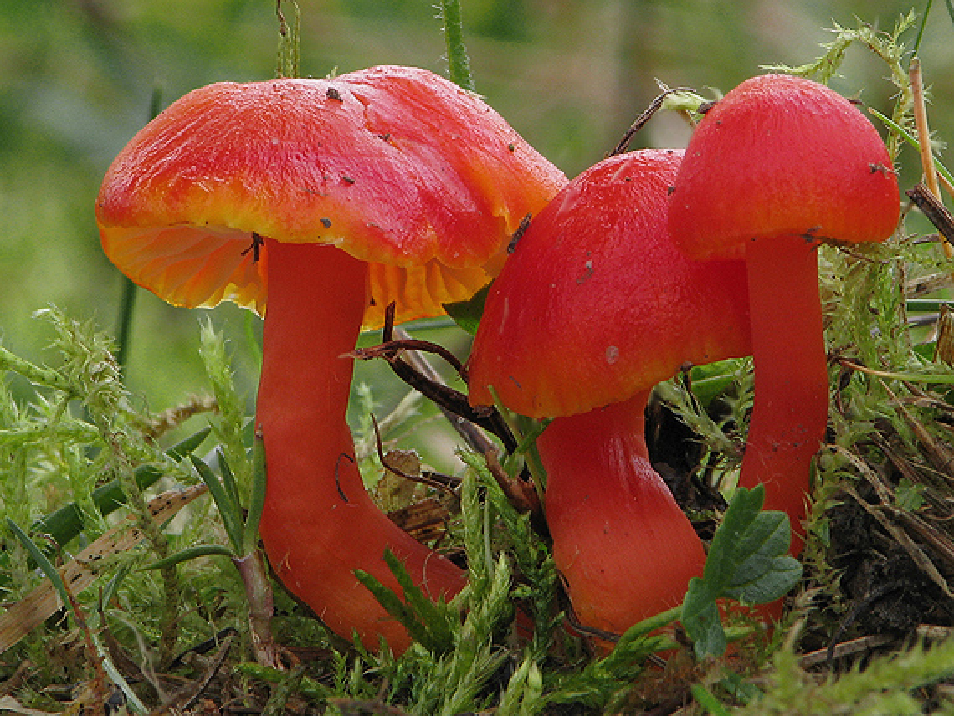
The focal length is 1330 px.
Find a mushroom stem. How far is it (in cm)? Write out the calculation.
Pixel: (323, 450)
Endpoints: (290, 246), (367, 644)
Span in pixels = √((367 − 290)² + (644 − 246)²) = 405 px
Real span ≈ 4.2 cm
Distance = focal length × real span ÷ span in pixels = 1330 × 4.2 ÷ 405 = 13.8 cm
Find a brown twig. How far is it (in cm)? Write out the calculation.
Pixel: (446, 395)
Endpoints: (382, 338), (511, 450)
Span in pixels = √((511 − 382)² + (450 − 338)²) = 171 px
Real span ≈ 1.9 cm
Distance = focal length × real span ÷ span in pixels = 1330 × 1.9 ÷ 171 = 14.8 cm
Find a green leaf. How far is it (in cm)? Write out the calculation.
Pixel: (111, 494)
Endpoints: (35, 532), (210, 432)
Span in pixels = √((210 − 35)² + (532 − 432)²) = 202 px
Real span ≈ 2.3 cm
Distance = focal length × real span ÷ span in pixels = 1330 × 2.3 ÷ 202 = 15.1 cm
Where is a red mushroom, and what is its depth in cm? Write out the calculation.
Pixel: (323, 273)
Endpoints: (318, 82), (343, 634)
Span in pixels = √((343 − 318)² + (634 − 82)²) = 553 px
Real span ≈ 5.6 cm
Distance = focal length × real span ÷ span in pixels = 1330 × 5.6 ÷ 553 = 13.5 cm
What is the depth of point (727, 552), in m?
0.113
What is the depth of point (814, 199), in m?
0.112
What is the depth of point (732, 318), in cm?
12.3
